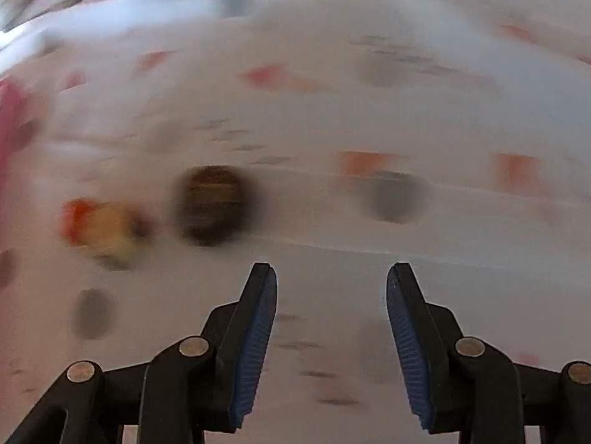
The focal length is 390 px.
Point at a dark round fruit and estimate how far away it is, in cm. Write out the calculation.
Position in the image: (215, 201)
Endpoints: (199, 244), (230, 168)
Size in the image = √((230 − 199)² + (244 − 168)²) = 82 px
True size ≈ 4.3 cm
Depth = focal length × true size ÷ size in the image = 390 × 4.3 ÷ 82 = 20.5 cm
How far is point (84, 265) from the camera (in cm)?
20.0
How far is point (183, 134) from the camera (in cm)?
23.9
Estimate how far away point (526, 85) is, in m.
0.208
